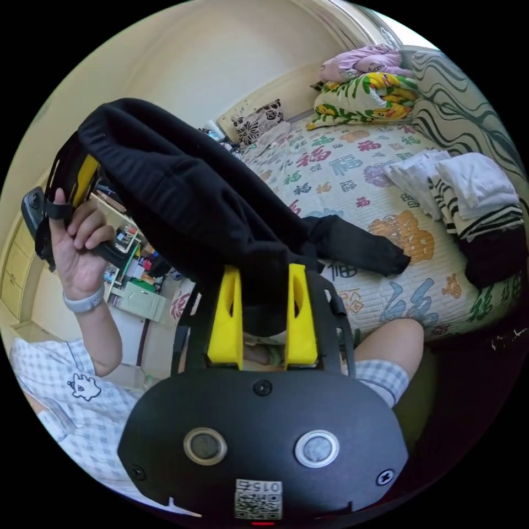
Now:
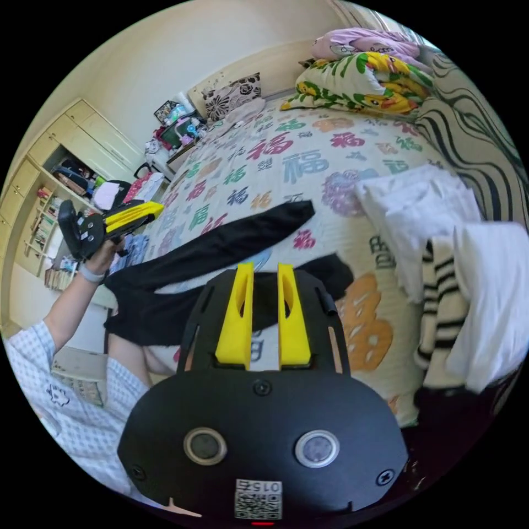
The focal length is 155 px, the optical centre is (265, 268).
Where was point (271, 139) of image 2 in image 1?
[311, 152]
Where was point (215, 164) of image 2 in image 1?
[266, 174]
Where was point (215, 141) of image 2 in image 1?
[254, 160]
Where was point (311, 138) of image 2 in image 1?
[343, 148]
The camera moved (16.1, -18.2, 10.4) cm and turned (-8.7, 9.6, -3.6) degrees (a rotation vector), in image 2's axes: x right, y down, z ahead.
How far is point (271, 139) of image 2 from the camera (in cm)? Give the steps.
Same point in image 1: (311, 152)
Lens distortion: too large to triangulate
Depth ~ 51.1 cm
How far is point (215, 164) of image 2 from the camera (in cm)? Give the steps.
Same point in image 1: (266, 174)
Lens distortion: too large to triangulate
Depth ~ 64.5 cm
